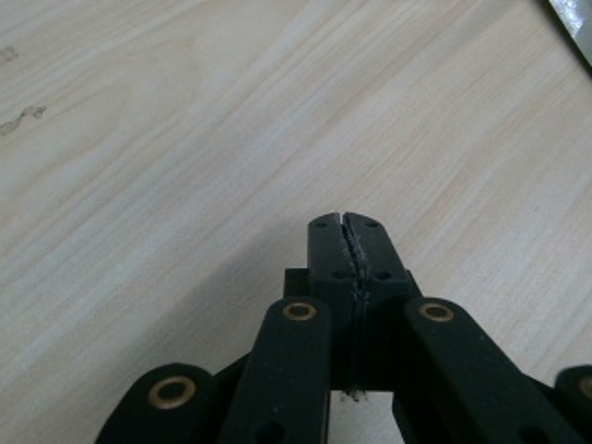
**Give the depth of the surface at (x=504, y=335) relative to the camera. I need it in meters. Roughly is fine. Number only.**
0.13

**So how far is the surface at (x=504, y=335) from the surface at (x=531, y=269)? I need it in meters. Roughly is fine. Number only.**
0.03

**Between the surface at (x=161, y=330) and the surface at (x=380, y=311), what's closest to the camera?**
surface at (x=380, y=311)

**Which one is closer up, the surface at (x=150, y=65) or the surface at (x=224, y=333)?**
surface at (x=224, y=333)

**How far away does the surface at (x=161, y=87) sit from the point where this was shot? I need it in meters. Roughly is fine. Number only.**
0.15

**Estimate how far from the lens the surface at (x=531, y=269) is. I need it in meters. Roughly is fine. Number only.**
0.14

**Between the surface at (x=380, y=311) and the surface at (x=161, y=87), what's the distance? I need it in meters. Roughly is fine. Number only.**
0.12

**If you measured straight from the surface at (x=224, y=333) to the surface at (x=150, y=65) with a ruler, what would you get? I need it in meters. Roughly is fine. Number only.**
0.10

